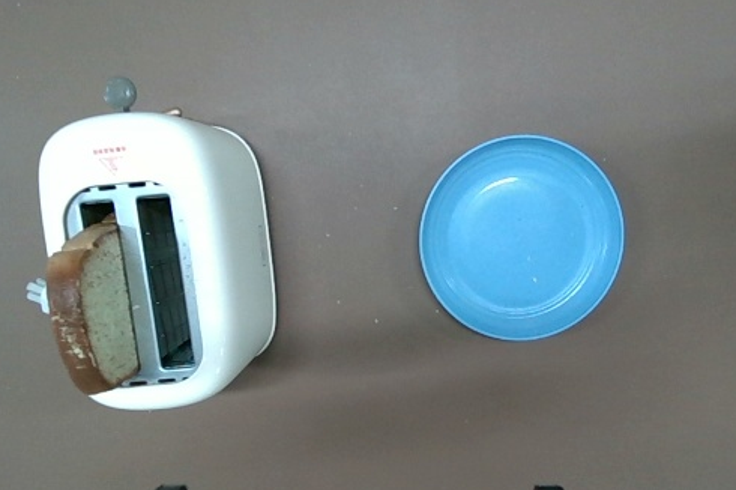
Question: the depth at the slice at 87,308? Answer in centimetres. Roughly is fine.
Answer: 36 cm

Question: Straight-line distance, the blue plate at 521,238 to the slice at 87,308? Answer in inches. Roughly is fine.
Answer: 15 in

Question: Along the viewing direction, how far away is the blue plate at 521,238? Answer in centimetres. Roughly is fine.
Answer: 58 cm

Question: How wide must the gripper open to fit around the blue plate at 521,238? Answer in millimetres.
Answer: 201 mm

